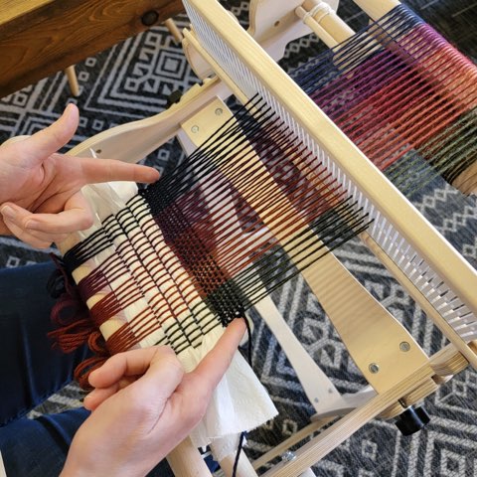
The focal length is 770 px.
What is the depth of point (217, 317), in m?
0.808
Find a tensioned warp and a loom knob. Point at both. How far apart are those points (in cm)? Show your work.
Tensioned warp: at (212, 236), depth: about 83.7 cm
Loom knob: at (412, 420), depth: about 88.0 cm
Gap in the image plane: about 31.0 cm
Depth gap = 88.0 - 83.7 = 4.3 cm
Total distance = sqrt(gap in the image plane^2 + depth gap^2) = sqrt(31.0^2 + 4.3^2) = 31.3 cm
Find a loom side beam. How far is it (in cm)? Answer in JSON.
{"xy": [325, 277], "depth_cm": 86.3}
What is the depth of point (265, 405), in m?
0.792
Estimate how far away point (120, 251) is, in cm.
84.9
